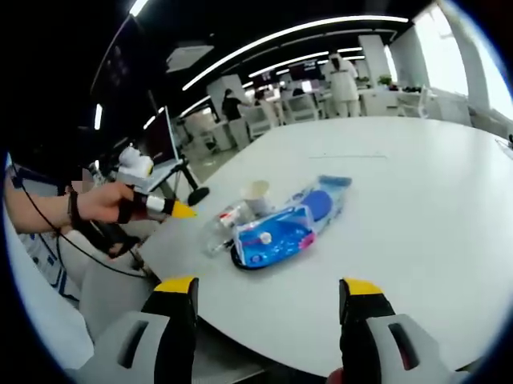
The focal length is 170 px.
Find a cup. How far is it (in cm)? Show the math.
Location: (255, 204)
Edge pixels: (244, 201), (267, 197)
Apparent span = √((267 − 244)² + (201 − 197)²) = 23 px
True span ≈ 4.7 cm
Depth = focal length × true span ÷ apparent span = 170 × 4.7 ÷ 23 = 34.7 cm
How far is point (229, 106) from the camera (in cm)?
294.8
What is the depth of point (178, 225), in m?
0.51
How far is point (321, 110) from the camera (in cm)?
258.9
